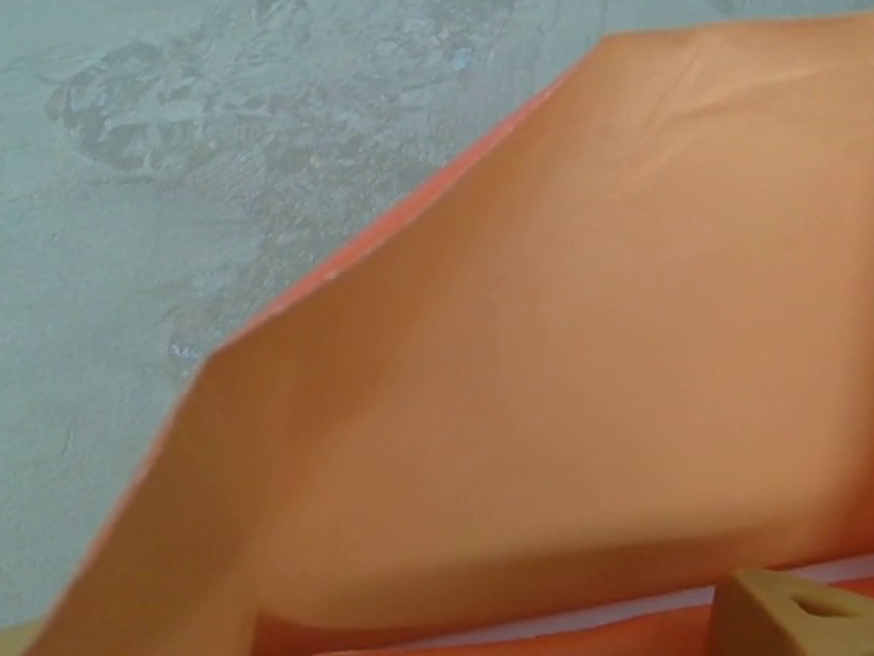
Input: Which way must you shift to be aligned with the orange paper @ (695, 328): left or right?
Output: From what I can see, right.
